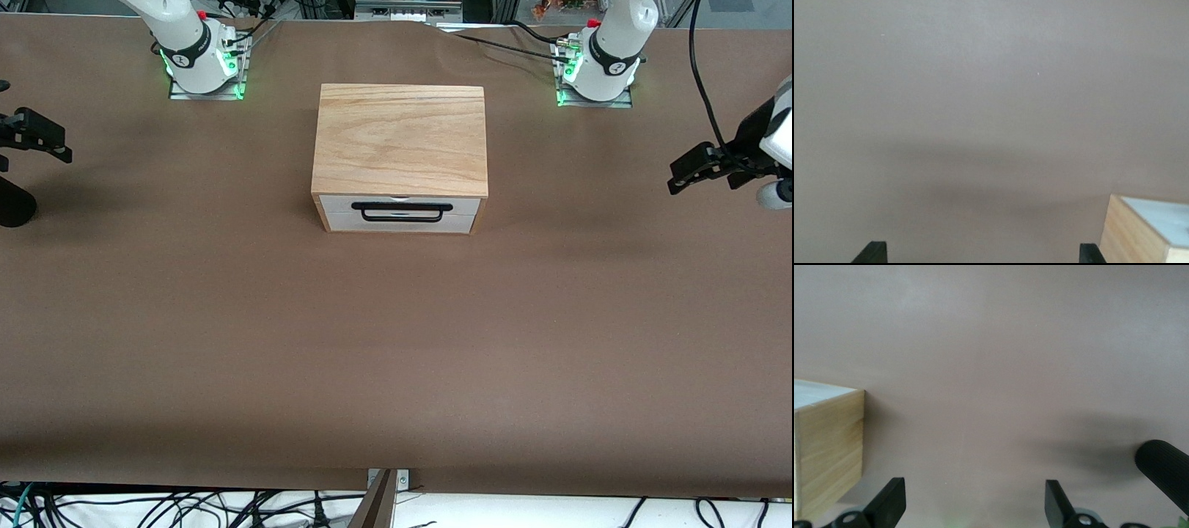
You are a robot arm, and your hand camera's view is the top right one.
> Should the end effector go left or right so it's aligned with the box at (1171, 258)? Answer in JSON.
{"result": "right"}
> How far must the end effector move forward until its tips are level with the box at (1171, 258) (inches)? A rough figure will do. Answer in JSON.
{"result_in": 10}
